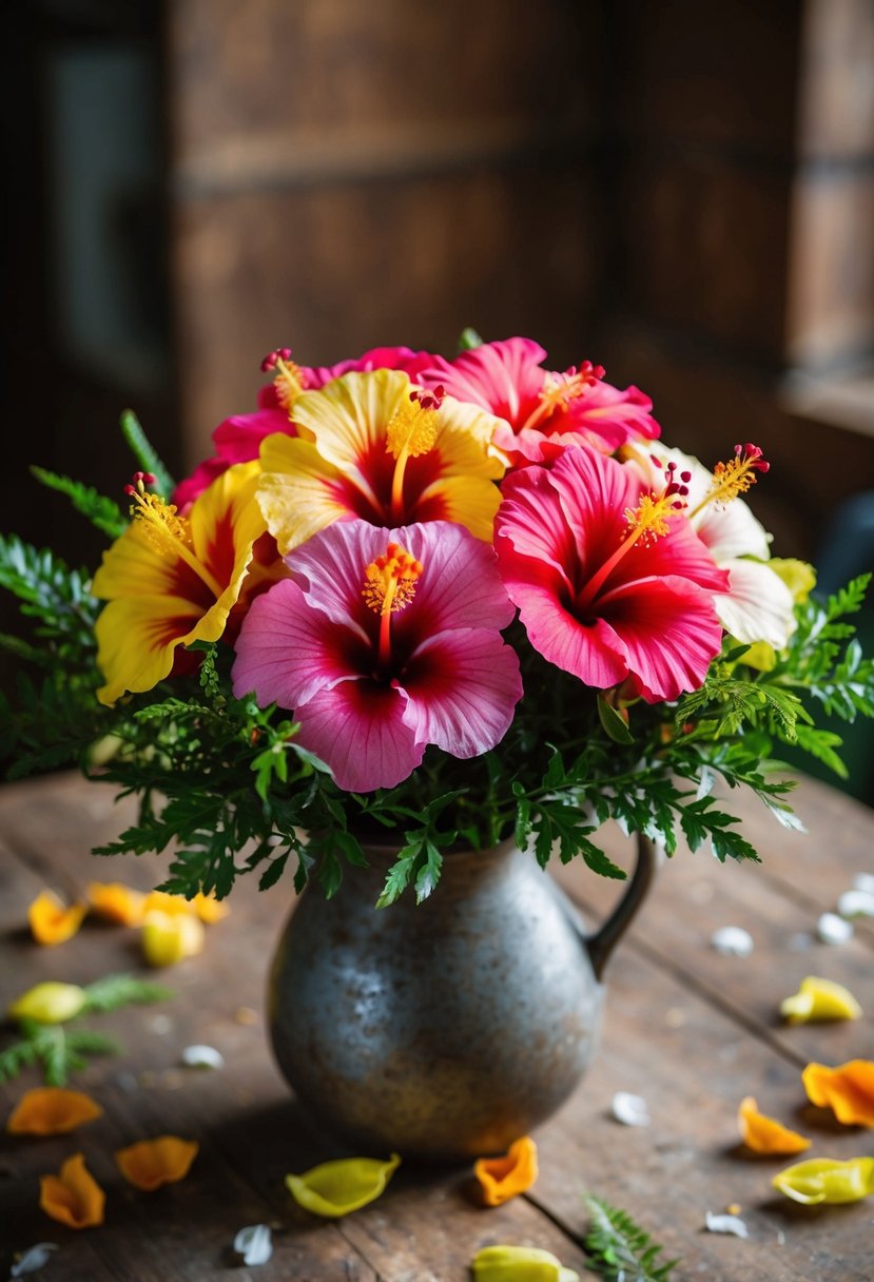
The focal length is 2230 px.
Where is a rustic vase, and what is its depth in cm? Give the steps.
Pixel: (442, 1004)
Endpoints: (280, 1066), (646, 889)
Size in pixels = sqrt((646 - 280)**2 + (1066 - 889)**2) = 407 px
Real size ~ 16.7 cm
Depth = focal length * real size / size in pixels = 2230 * 16.7 / 407 = 91.5 cm
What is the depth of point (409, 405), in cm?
83.3
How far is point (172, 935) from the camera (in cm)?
111.4
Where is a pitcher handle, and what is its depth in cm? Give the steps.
Pixel: (623, 908)
Endpoints: (595, 977), (653, 845)
Size in pixels = sqrt((653 - 595)**2 + (977 - 845)**2) = 144 px
Real size ~ 6.1 cm
Depth = focal length * real size / size in pixels = 2230 * 6.1 / 144 = 94.5 cm
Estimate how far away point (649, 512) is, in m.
0.817
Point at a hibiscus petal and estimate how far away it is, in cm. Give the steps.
Pixel: (361, 735)
Endpoints: (310, 699), (411, 771)
Size in pixels = sqrt((411 - 310)**2 + (771 - 699)**2) = 124 px
Real size ~ 4.4 cm
Depth = focal length * real size / size in pixels = 2230 * 4.4 / 124 = 79.1 cm
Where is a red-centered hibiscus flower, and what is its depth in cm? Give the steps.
Pixel: (386, 648)
Endpoints: (237, 654), (509, 646)
Size in pixels = sqrt((509 - 237)**2 + (654 - 646)**2) = 272 px
Real size ~ 9.9 cm
Depth = focal length * real size / size in pixels = 2230 * 9.9 / 272 = 81.2 cm
